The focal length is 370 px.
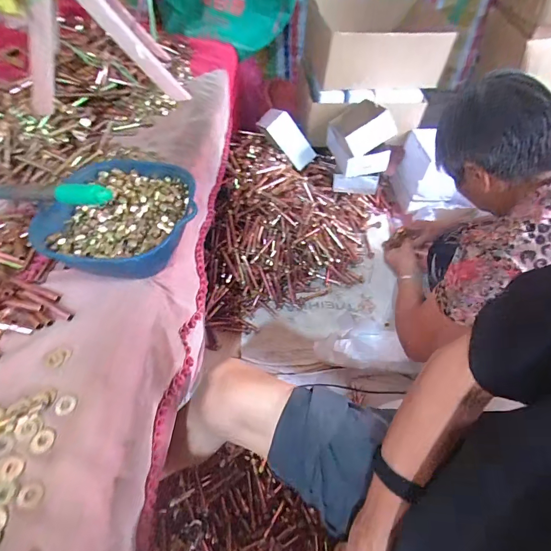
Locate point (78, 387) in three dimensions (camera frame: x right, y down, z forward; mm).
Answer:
(-246, 140, 466)

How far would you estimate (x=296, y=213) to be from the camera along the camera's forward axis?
1072 mm

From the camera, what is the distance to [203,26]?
1123 millimetres

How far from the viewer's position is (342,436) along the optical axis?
519 millimetres

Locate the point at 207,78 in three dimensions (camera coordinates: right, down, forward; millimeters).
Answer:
(-178, -518, 983)

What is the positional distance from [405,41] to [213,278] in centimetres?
88.7

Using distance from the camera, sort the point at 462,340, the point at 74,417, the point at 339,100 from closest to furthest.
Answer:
the point at 462,340 → the point at 74,417 → the point at 339,100

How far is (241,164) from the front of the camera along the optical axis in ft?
3.591

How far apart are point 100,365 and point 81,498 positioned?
0.152 m

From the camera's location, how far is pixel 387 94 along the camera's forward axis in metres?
1.201

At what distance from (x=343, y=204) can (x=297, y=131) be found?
28.6 centimetres

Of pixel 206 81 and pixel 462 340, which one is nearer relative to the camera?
pixel 462 340

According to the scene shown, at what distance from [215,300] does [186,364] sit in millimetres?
463

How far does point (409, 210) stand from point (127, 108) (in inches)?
36.66

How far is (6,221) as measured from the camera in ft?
2.120

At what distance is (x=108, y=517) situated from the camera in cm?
38.9

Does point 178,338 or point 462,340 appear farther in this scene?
point 178,338

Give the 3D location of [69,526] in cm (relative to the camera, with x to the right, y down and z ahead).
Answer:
(-20.8, 25.4, 37.7)

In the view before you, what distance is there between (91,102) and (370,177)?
0.773 metres

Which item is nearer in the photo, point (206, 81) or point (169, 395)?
point (169, 395)

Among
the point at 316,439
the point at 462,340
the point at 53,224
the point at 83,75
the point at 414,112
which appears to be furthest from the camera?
the point at 414,112

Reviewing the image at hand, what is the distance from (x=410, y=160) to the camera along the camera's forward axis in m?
1.262

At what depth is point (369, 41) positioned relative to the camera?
105.3cm
